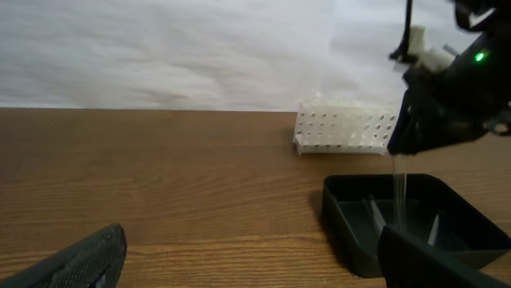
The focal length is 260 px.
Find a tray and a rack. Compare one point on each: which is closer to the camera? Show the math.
Tray: pixel (343, 224), depth ≈ 29.7 cm
Rack: pixel (343, 128), depth ≈ 48.6 cm
Comparison: 29.7 < 48.6
Answer: tray
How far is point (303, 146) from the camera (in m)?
0.491
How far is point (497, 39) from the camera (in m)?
0.209
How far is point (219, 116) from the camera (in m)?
0.606
